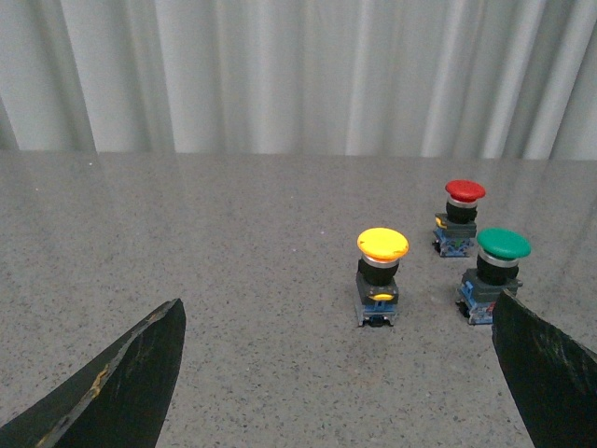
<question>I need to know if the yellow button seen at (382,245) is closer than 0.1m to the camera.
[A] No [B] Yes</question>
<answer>A</answer>
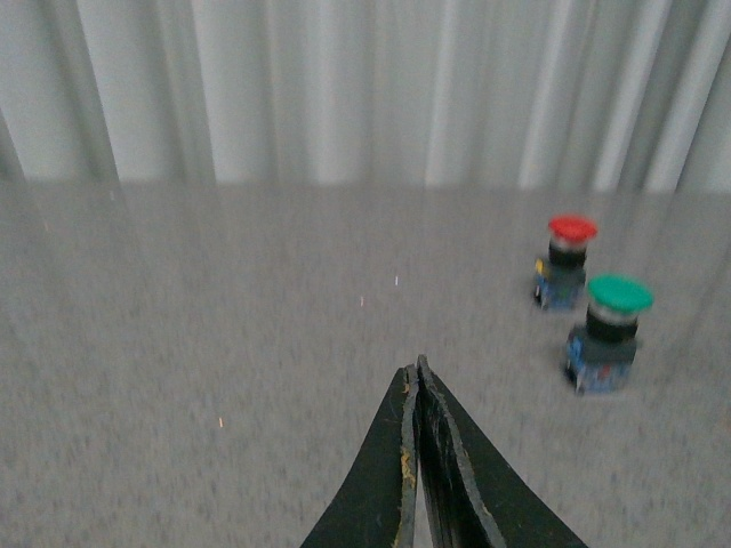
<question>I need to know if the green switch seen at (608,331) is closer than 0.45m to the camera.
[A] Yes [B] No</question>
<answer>A</answer>
